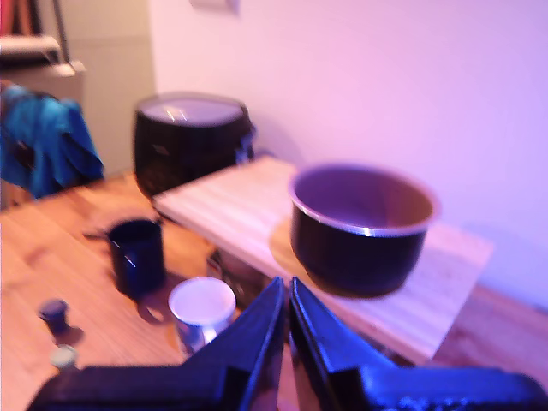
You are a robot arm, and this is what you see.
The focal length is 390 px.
Which half of a mirrored copy of this photo contains the pot at column 362, row 217, left or right? Answer: Left.
Where would you grab the dark blue mug, its right or left side, to pull it in toward the middle of the image? Answer: Right.
